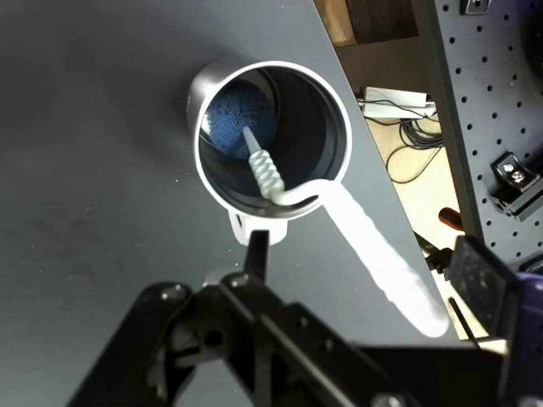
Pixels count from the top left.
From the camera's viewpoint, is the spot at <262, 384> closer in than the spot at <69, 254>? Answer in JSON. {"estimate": true}
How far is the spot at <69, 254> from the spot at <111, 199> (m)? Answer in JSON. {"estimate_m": 0.077}
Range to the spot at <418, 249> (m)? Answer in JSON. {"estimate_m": 0.526}
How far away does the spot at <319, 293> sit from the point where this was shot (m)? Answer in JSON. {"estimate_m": 0.521}
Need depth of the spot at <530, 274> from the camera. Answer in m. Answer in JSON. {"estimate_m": 0.508}
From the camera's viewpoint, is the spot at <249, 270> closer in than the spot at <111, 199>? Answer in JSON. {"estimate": true}
